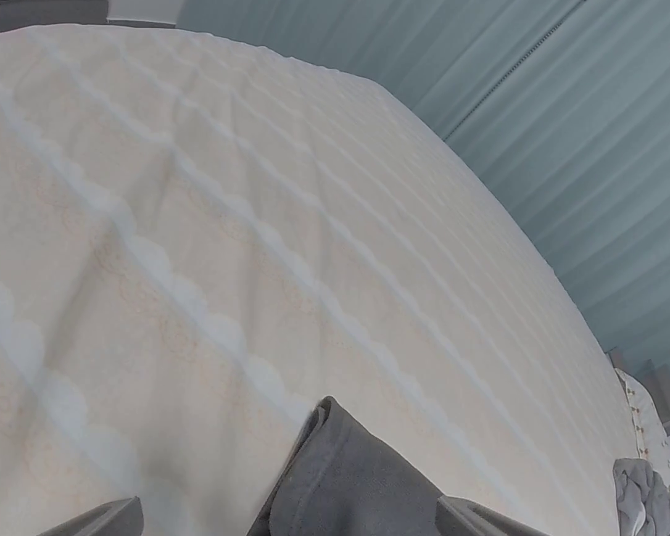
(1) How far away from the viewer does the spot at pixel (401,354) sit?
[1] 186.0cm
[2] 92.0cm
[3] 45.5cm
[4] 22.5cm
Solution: 4
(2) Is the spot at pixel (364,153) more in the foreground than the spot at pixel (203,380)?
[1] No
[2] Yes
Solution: 1
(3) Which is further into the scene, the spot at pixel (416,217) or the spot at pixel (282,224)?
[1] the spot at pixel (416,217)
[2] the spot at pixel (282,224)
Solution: 1
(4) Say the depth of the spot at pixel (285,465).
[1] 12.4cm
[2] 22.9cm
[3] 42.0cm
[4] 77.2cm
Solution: 1
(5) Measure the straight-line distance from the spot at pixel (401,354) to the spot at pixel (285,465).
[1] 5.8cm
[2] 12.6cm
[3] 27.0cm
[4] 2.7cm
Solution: 2
